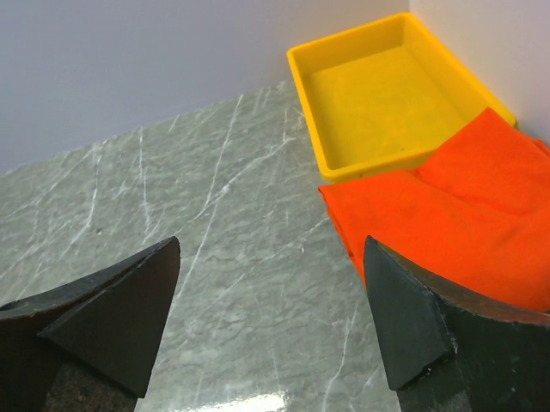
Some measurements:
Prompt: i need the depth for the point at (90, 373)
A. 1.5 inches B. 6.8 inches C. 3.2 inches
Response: C

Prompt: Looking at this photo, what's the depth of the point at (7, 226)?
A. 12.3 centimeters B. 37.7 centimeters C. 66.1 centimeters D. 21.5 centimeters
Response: C

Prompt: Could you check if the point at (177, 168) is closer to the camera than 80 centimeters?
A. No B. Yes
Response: B

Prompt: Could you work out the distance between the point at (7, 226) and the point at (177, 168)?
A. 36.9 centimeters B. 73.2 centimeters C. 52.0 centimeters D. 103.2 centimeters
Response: A

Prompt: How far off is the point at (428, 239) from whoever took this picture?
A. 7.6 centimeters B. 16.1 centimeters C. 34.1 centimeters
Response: C

